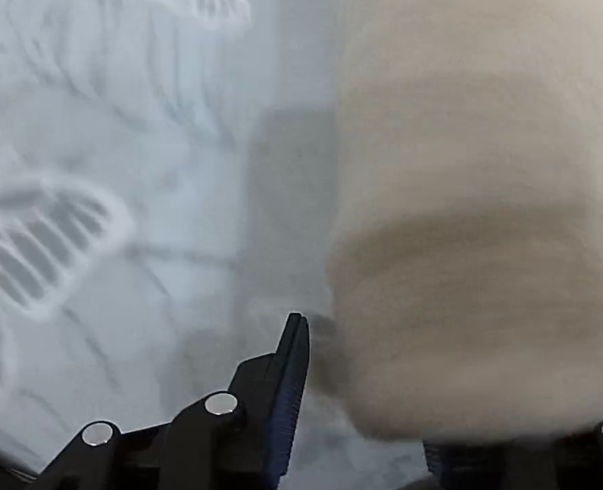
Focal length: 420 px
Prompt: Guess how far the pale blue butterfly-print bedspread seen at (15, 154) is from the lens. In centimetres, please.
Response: 13.6 centimetres.

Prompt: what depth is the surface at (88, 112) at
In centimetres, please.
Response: 14.6 centimetres.

